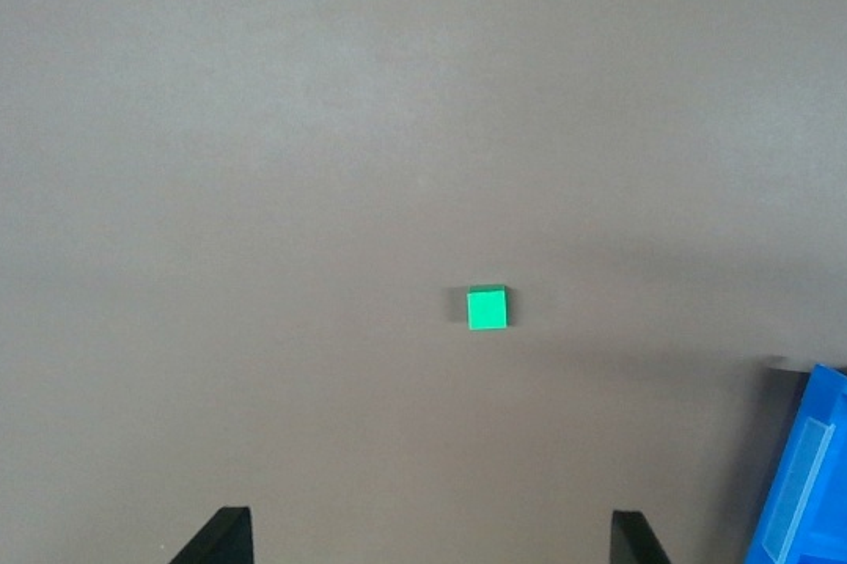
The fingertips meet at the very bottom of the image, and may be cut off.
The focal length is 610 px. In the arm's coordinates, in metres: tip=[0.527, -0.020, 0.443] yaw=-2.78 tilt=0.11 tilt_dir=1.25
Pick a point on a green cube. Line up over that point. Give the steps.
Green cube: pixel (486, 300)
Where the gripper would land: (490, 310)
Error right in the picture ≈ -0.003 m
Error up in the picture ≈ 0.009 m
Picture right, in the arm's axes = (cos(yaw), sin(yaw)) = (cos(-2.78), sin(-2.78)) = (-0.935, -0.354)
Picture up, in the arm's axes = (-sin(yaw), cos(yaw)) = (0.354, -0.935)
Move = error right · picture right + error up · picture up = -0.003 · (-0.935, -0.354) + 0.009 · (0.354, -0.935) = (0.006, -0.007) m
Goal = tip + move = (0.527, -0.020) + (0.006, -0.007) = (0.533, -0.027) m
Length of the move = √(0.006² + (-0.007)²) = 0.009 m
Lined up to begin with (within 0.02 m)? 0.009 < 0.02, so yes
